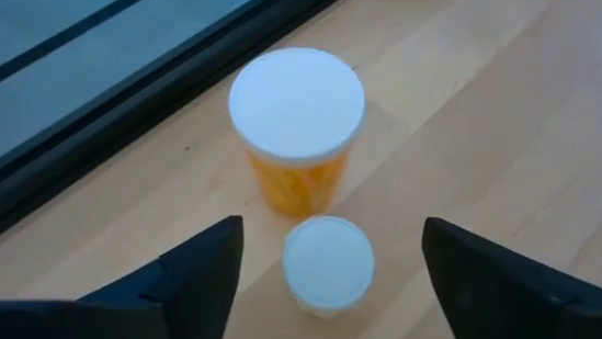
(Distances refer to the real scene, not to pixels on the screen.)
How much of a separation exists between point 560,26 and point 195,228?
259 mm

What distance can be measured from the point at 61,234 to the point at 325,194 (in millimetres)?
126

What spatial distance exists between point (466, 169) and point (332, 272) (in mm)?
118

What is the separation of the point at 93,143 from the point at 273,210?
9.4 cm

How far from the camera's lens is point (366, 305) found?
15.3 cm

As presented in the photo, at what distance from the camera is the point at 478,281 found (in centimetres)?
7.9

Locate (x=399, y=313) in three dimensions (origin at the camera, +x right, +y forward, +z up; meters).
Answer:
(0.043, 0.152, -0.062)

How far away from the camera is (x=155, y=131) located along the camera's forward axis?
19.2 centimetres

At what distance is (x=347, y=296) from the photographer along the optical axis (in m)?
0.095

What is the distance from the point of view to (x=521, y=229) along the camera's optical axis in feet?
0.554

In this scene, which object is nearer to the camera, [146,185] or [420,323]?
[420,323]

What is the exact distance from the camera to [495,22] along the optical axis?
0.233m

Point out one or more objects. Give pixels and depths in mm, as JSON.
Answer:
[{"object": "small white-capped medicine bottle", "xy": [327, 266], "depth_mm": 99}, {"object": "larger orange bottle", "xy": [297, 124], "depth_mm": 116}]

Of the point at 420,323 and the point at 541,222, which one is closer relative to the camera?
the point at 420,323

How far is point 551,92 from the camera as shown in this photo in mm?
207

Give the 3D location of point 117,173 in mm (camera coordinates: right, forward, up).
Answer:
(-93, 180, -2)

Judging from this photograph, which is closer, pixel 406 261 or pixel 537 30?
pixel 406 261

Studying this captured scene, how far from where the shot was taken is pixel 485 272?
7.6 centimetres
